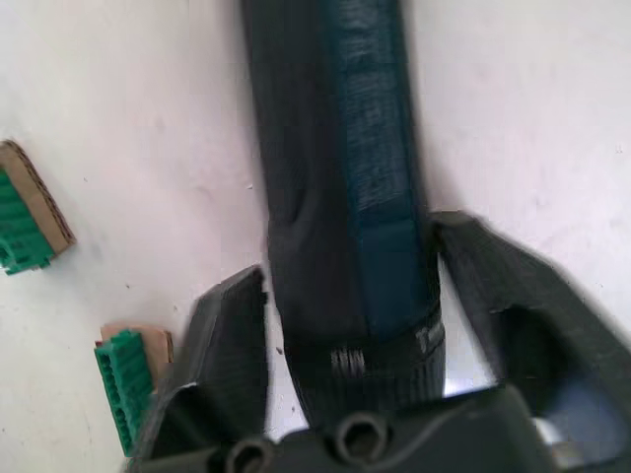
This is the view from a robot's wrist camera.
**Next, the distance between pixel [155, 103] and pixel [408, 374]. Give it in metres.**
~0.105 m

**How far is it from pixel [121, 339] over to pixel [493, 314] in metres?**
I'd say 0.123 m.

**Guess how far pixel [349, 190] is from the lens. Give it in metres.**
Roughly 0.074 m.

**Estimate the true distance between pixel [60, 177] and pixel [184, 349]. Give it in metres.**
They're about 0.099 m apart.

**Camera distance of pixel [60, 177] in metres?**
The depth is 0.133 m.

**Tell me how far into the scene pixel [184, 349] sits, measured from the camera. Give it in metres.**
Depth: 0.070 m.

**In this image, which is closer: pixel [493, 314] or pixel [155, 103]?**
The closer one is pixel [493, 314].

